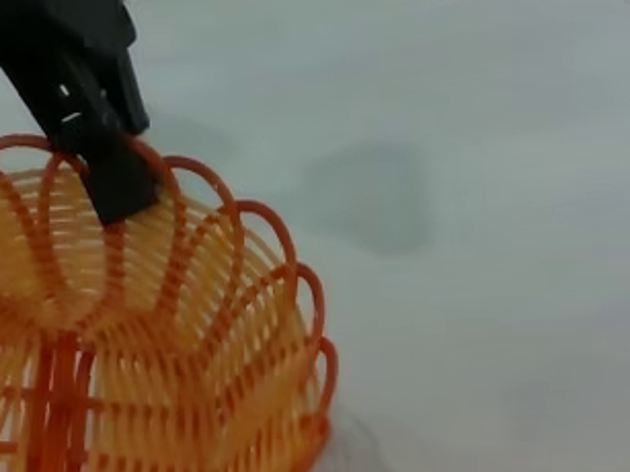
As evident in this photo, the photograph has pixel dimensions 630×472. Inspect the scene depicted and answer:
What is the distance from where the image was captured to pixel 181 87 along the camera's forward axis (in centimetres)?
68.1

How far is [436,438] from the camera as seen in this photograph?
426mm

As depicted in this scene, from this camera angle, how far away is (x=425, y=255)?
52.6cm

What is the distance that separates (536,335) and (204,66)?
0.301 metres

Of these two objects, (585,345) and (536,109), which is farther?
(536,109)

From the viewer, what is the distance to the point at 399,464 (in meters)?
0.415

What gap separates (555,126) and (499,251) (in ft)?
0.412

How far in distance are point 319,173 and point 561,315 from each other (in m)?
0.151

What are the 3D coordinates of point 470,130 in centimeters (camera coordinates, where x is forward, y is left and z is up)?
(62.6, -7.8, 5.3)

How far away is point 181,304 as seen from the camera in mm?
387

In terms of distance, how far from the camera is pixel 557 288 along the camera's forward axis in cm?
50.3

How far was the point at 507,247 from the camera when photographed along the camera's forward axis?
20.92 inches

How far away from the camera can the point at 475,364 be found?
46.1cm

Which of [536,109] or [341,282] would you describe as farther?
[536,109]

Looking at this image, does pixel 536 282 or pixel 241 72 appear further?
pixel 241 72

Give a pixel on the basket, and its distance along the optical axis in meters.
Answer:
(46, 417), 0.372 meters

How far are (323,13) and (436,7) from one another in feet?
0.231

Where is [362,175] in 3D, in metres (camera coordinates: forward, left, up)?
(0.588, -0.022, 0.029)
